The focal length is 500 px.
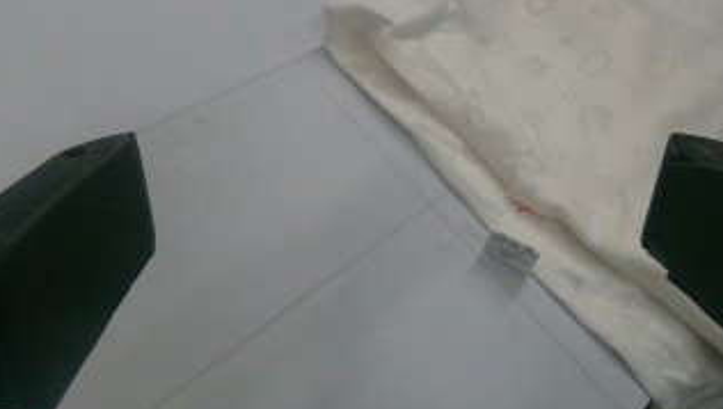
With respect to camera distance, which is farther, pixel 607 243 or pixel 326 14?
pixel 326 14

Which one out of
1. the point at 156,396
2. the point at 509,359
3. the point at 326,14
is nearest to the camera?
the point at 156,396

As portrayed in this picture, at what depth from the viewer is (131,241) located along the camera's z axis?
0.265 ft

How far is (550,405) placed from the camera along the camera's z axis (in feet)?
0.570

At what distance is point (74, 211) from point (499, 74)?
219 mm

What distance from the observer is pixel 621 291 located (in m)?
0.198

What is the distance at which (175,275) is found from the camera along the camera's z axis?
17.2 cm

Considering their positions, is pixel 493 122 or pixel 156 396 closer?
pixel 156 396

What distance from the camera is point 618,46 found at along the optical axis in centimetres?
26.0

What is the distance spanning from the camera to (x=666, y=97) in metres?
0.252

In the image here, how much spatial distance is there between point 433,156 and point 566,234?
0.211 ft

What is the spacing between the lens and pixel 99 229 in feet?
0.238

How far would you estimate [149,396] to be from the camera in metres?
0.153

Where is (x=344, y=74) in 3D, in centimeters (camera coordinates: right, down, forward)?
(-0.8, -6.1, 23.1)

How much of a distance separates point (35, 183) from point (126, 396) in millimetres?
108

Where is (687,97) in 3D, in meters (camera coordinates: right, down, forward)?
(0.171, -0.056, 0.255)

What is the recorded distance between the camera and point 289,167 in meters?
0.201

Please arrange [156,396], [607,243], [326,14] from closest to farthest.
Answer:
[156,396]
[607,243]
[326,14]

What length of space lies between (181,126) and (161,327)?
0.082 m

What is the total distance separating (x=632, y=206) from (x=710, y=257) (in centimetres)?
15.9

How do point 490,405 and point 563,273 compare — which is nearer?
point 490,405

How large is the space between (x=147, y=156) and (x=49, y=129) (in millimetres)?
39

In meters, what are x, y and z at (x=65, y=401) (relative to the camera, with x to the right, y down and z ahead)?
(-0.088, 0.059, 0.148)
